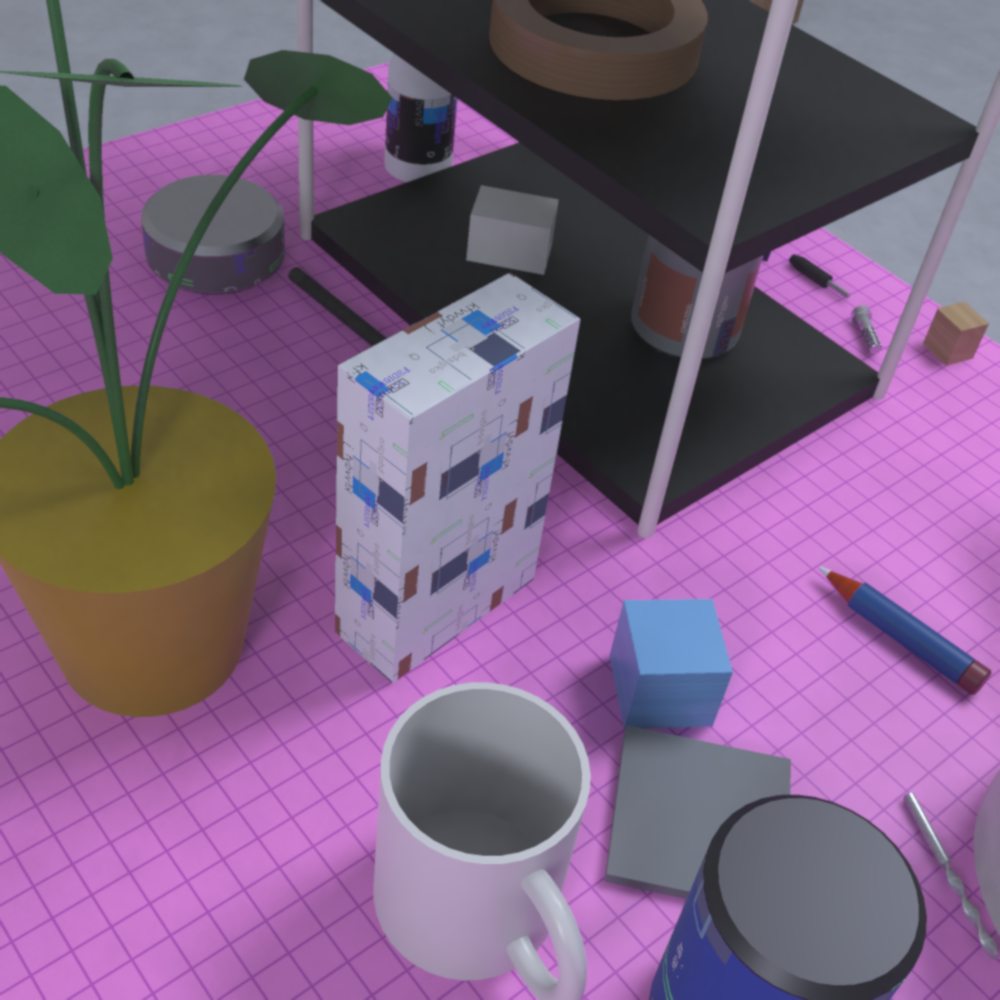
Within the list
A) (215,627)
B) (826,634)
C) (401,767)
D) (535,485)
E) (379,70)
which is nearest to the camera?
(401,767)

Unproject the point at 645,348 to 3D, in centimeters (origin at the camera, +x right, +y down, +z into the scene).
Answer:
(8.6, -8.9, 76.8)

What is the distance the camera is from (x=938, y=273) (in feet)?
6.608

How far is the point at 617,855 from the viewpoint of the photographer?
1.778 ft

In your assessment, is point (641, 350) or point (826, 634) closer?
point (826, 634)

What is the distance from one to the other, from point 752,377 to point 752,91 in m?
0.276

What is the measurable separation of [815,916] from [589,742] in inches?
7.16

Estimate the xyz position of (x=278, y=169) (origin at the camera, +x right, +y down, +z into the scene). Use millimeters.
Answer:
(-151, -226, 888)

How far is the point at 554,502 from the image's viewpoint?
691mm

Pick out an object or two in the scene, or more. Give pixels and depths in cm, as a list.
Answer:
- cube (669, 663): 57.0 cm
- pen (336, 307): 77.5 cm

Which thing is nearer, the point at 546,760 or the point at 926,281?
the point at 546,760

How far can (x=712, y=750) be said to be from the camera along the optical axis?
583 mm

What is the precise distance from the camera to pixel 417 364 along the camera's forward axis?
50.2cm

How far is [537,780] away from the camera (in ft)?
1.697

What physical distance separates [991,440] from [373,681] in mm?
401

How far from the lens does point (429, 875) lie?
45.5 cm

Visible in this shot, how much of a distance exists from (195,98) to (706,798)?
187.9 centimetres

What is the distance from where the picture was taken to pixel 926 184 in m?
2.197
